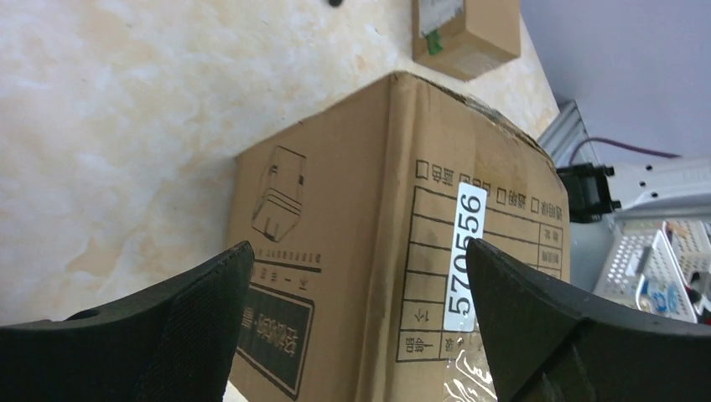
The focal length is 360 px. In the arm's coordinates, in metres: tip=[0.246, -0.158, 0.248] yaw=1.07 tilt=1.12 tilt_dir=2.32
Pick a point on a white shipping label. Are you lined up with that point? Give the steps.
White shipping label: pixel (460, 317)
Where the gripper would land if lowered vertically: (325, 249)
Gap right in the image ≈ 0.050 m
Gap up in the image ≈ -0.032 m
Image right, in the arm's axes = (cos(yaw), sin(yaw)) = (cos(1.07), sin(1.07)) = (0.480, 0.877)
Image up, in the arm's axes = (-sin(yaw), cos(yaw)) = (-0.877, 0.480)
Move = gap right × image right + gap up × image up = 0.050 × (0.480, 0.877) + (-0.032) × (-0.877, 0.480) = (0.052, 0.028) m
Goal = tip + move = (0.246, -0.158) + (0.052, 0.028) = (0.298, -0.130) m
Length of the move = √(0.052² + 0.028²) = 0.059 m
Lined up (within 0.02 m)? 0.059 ≥ 0.02, so no
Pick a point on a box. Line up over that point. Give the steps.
Box: pixel (346, 205)
Where the gripper would land if lowered vertically: (325, 249)
Gap right in the image ≈ 0.006 m
Gap up in the image ≈ 0.020 m
Image right, in the arm's axes = (cos(yaw), sin(yaw)) = (cos(1.07), sin(1.07)) = (0.480, 0.877)
Image up, in the arm's axes = (-sin(yaw), cos(yaw)) = (-0.877, 0.480)
Move = gap right × image right + gap up × image up = 0.006 × (0.480, 0.877) + 0.020 × (-0.877, 0.480) = (-0.015, 0.015) m
Goal = tip + move = (0.246, -0.158) + (-0.015, 0.015) = (0.231, -0.143) m
Length of the move = √((-0.015)² + 0.015²) = 0.021 m
Lined up already (within 0.02 m)? 0.021 ≥ 0.02, so no
